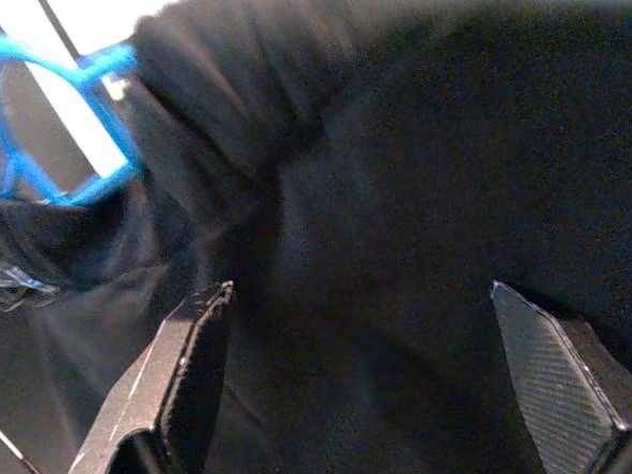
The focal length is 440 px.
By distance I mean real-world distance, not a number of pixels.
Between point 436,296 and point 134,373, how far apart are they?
0.228ft

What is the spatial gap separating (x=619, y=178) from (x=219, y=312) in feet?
0.302

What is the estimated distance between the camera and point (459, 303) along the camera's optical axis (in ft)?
0.341

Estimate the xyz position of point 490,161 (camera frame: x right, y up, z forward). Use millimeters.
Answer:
(37, 16, 90)

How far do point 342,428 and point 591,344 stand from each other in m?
0.079

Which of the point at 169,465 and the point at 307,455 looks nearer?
the point at 169,465

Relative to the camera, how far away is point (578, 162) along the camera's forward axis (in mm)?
86

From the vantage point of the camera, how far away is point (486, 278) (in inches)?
3.93

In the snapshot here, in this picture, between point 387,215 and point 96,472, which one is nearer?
point 96,472

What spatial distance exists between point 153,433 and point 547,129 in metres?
0.089

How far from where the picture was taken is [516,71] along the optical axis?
8.5 centimetres

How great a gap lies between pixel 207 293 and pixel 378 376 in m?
0.053

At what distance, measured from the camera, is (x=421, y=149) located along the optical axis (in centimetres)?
9.8

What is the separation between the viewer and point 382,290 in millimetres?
114

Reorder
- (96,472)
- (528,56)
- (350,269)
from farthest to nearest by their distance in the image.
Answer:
(350,269), (528,56), (96,472)

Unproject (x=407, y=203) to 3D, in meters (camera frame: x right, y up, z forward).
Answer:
(0.022, 0.008, 0.104)

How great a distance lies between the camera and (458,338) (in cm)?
10.6

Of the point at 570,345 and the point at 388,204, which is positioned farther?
the point at 388,204

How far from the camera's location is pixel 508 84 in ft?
0.281

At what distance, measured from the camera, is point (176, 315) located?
8.6cm

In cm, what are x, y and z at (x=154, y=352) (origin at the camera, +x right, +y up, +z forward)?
(-2.9, -2.0, 7.8)

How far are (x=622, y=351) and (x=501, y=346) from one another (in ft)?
0.080

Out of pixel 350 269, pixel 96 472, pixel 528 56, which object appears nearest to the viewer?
pixel 96 472
